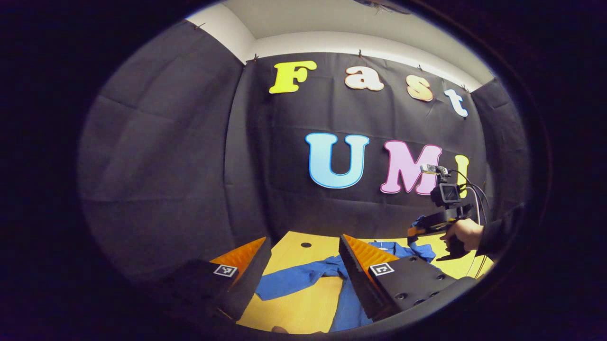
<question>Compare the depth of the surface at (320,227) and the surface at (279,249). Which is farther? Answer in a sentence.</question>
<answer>Between the surface at (320,227) and the surface at (279,249), the object deeper in the scene is the surface at (320,227).</answer>
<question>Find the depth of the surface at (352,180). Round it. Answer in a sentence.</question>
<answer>From where the picture was taken, the surface at (352,180) is about 76 cm away.</answer>
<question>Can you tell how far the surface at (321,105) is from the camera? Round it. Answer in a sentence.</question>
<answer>The distance from the camera to the surface at (321,105) is 76 cm.</answer>
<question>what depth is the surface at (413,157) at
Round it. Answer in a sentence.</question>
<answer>The distance between the camera and the surface at (413,157) comes out to 69 cm.</answer>
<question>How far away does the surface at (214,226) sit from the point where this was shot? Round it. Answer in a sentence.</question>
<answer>The surface at (214,226) sits 71 cm from the camera.</answer>
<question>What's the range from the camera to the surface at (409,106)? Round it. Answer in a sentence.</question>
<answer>Along the camera's viewing axis, the surface at (409,106) is 67 cm out.</answer>
